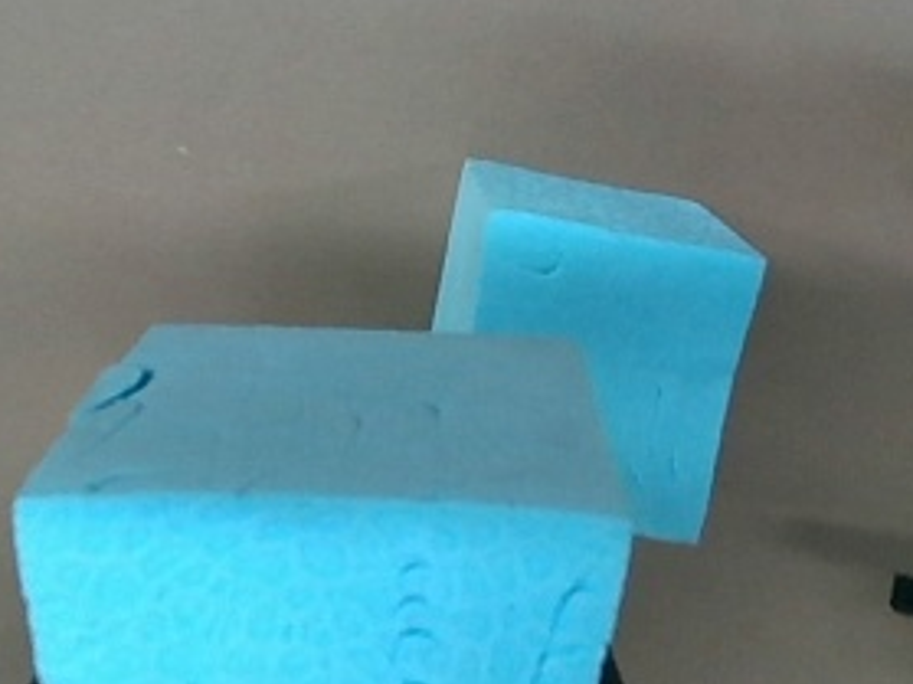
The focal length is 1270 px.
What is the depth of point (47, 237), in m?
0.300
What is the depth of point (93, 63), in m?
0.293
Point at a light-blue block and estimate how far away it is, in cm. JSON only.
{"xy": [325, 558], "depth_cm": 12.5}
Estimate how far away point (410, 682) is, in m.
0.127
